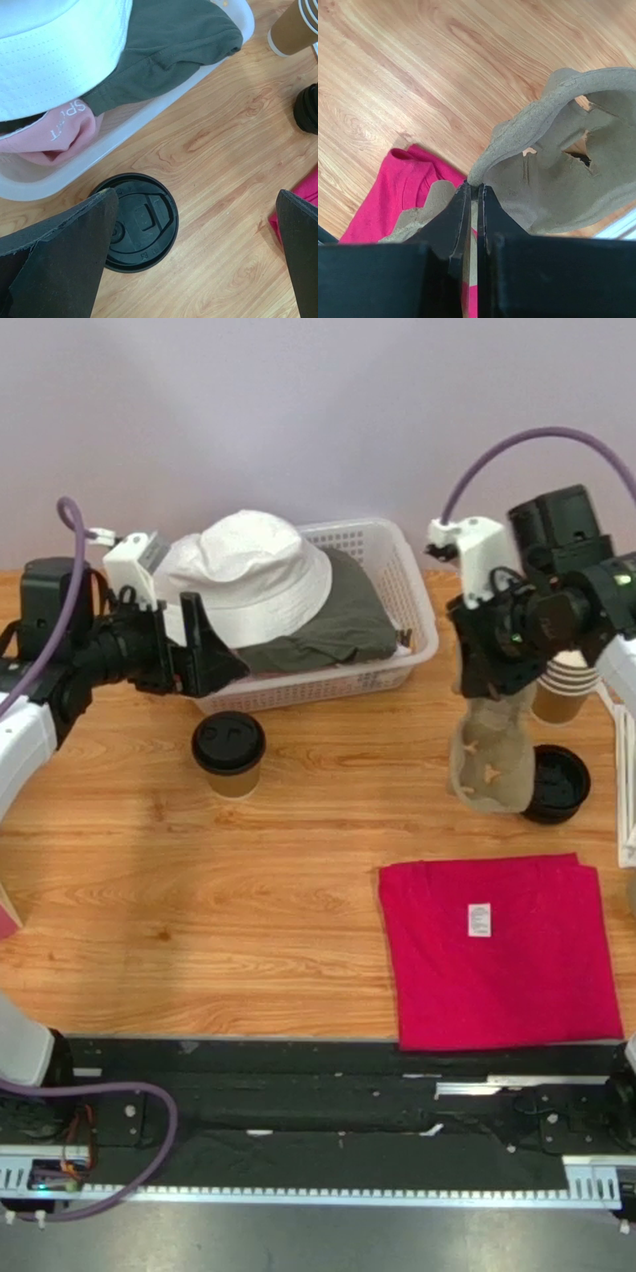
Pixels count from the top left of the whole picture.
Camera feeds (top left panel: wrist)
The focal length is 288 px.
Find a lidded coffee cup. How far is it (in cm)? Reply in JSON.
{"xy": [137, 221], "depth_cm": 25.2}
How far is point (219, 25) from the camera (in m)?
0.288
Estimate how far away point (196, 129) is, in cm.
41.7
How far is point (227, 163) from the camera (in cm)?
42.9
